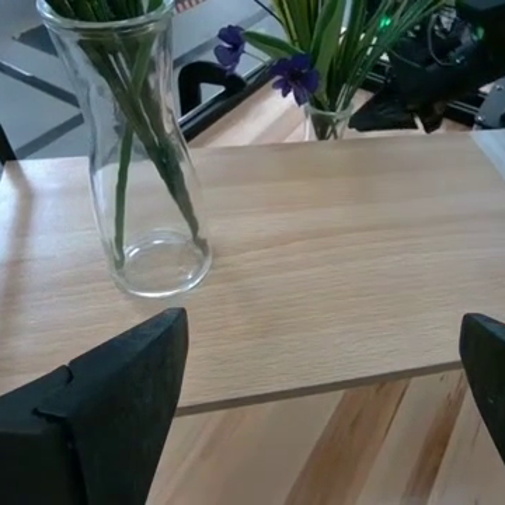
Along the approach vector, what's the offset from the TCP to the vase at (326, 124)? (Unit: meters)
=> 0.32 meters
